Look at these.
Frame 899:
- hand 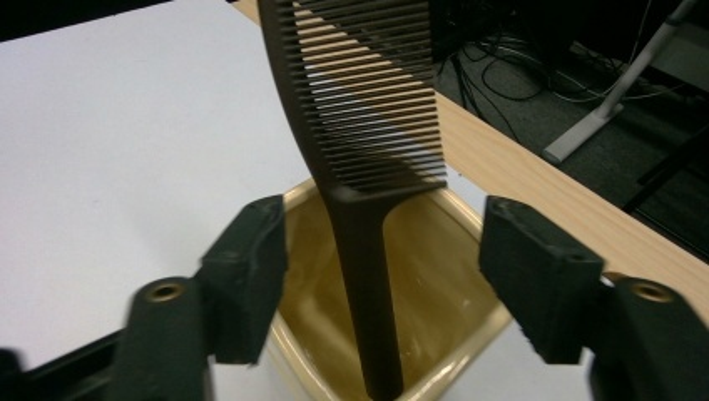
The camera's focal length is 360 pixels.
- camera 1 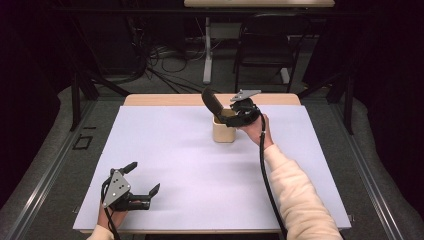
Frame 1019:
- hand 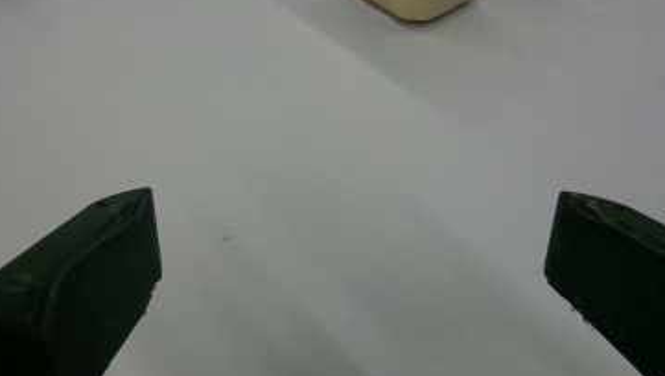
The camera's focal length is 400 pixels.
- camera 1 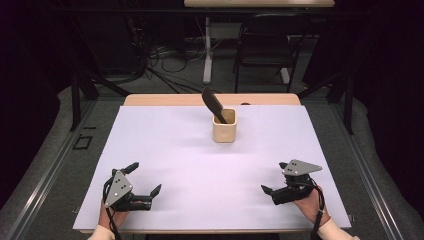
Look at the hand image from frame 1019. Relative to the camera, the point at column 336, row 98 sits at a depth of 22cm.
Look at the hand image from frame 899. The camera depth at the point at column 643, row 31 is 126cm.
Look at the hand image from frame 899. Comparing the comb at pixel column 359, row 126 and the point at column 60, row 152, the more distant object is the point at column 60, row 152.
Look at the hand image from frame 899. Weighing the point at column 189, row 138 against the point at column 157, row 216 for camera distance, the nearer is the point at column 157, row 216.
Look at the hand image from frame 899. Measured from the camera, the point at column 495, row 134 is 36cm away.
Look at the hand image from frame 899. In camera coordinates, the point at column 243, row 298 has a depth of 6cm.
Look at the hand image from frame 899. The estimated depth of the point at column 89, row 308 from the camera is 21cm.
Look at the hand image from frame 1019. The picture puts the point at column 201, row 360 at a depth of 14cm.
